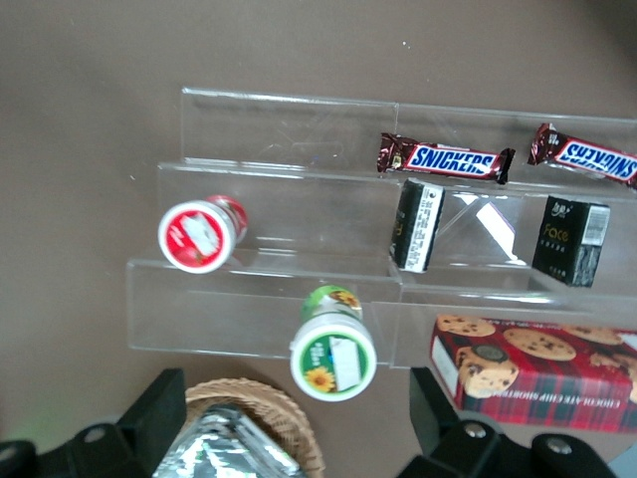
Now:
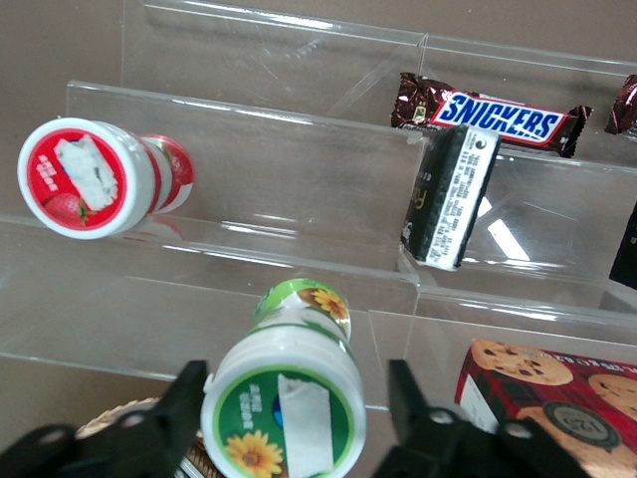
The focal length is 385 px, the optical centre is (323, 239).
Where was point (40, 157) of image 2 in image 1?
[172, 227]
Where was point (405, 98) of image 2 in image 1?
[386, 150]
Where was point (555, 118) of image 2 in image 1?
[491, 158]
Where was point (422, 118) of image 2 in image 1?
[399, 164]
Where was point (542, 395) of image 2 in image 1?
[473, 342]
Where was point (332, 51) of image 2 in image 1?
[331, 116]
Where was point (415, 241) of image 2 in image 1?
[397, 256]
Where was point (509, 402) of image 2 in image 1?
[454, 347]
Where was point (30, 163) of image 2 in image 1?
[166, 231]
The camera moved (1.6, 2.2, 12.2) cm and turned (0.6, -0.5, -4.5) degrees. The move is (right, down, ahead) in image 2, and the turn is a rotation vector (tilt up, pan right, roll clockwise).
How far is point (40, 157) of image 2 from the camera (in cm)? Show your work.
Match in image 1: (172, 227)
Lens distortion: small
Corrected for the turn = (172, 227) rotated by (-0.6, 0.5, 4.5) degrees = (177, 219)
Parallax in x = 177 − 40 = 137 px
Pixels from centre = 177 − 323 = -146 px
Depth = (focal length × move right − pixels from centre × move ahead) ÷ parallax = (385 × 1.6 − (-146) × 12.2) ÷ 137 = (616 − (-1781.2)) ÷ 137 = 2397.2 ÷ 137 = 17.5 cm
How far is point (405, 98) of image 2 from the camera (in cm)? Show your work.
Match in image 1: (386, 150)
Lens distortion: small
Corrected for the turn = (386, 150) rotated by (-0.6, 0.5, 4.5) degrees = (396, 159)
Parallax in y = 159 − 98 = 61 px
Pixels from centre = 159 − 239 = -80 px
Depth = (focal length × move down − pixels from centre × move ahead) ÷ parallax = (385 × 2.2 − (-80) × 12.2) ÷ 61 = (847 − (-976)) ÷ 61 = 1823 ÷ 61 = 29.9 cm
